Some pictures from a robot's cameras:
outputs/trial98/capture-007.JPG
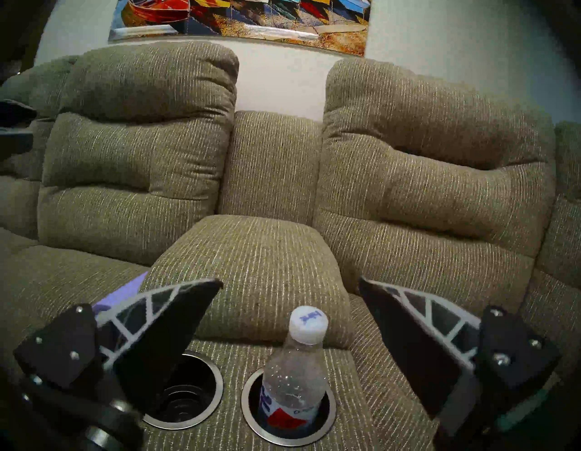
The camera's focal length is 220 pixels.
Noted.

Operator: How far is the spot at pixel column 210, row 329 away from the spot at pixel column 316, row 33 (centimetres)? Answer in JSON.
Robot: {"value_cm": 110.2}
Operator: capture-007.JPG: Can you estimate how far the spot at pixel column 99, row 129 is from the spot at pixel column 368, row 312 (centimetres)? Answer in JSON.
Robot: {"value_cm": 86.9}
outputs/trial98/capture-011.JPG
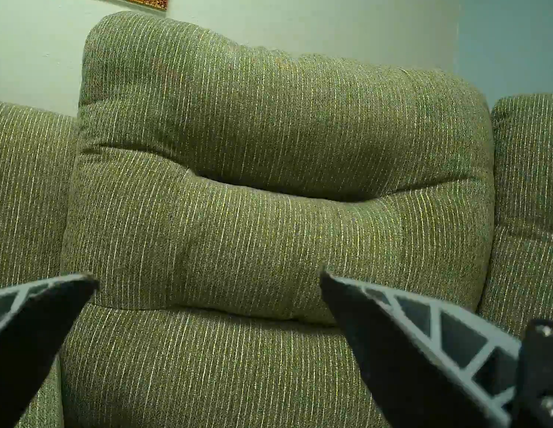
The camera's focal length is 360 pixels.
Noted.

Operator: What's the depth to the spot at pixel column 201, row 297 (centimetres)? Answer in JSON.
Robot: {"value_cm": 51.2}
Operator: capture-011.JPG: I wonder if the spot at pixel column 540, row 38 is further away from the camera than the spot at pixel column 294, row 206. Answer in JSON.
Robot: {"value": true}
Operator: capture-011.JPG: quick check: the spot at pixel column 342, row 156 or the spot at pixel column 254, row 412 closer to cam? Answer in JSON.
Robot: {"value": "spot at pixel column 254, row 412"}
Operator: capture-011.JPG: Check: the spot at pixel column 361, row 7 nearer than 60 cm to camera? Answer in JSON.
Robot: {"value": false}
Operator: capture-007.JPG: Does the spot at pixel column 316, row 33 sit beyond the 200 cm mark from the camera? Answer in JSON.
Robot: {"value": false}
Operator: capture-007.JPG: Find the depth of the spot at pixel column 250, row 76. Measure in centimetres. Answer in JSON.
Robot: {"value_cm": 88.5}
